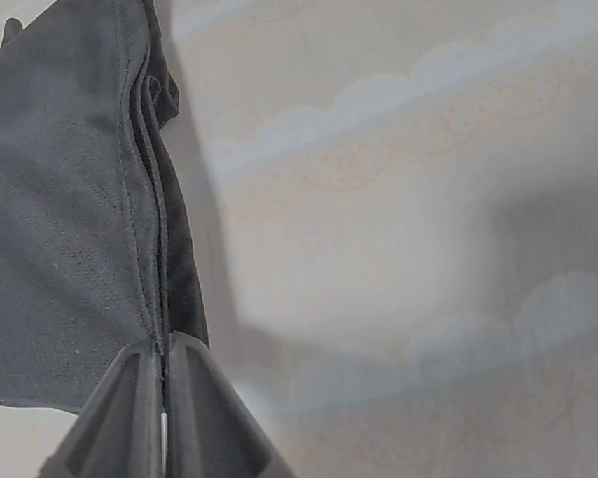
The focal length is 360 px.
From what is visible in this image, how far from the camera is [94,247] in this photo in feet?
0.372

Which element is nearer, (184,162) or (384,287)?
(384,287)

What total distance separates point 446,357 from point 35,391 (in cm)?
13.2

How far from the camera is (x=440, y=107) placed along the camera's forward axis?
0.110m

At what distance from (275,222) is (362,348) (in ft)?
0.144

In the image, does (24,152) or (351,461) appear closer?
(351,461)

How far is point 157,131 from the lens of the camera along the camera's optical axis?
0.385ft

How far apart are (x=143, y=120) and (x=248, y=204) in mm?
48

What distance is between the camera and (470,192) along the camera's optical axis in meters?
0.104

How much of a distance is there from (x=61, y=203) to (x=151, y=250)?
52 millimetres

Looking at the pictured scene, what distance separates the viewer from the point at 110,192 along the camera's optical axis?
0.117 meters

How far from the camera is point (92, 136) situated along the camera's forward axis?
0.123 m

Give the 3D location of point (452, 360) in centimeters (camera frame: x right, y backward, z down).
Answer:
(4.0, -9.7, 3.1)

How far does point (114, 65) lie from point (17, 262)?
0.095 m

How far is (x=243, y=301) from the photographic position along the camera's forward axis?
0.367 ft

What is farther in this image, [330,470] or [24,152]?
[24,152]

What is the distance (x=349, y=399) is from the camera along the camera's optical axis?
0.100 m

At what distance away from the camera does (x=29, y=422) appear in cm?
11.5

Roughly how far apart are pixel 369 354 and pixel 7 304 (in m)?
0.133

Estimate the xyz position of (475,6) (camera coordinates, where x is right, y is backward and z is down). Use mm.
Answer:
(68, -113, -74)

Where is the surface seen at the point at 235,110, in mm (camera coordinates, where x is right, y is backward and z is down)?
(-21, -127, -46)
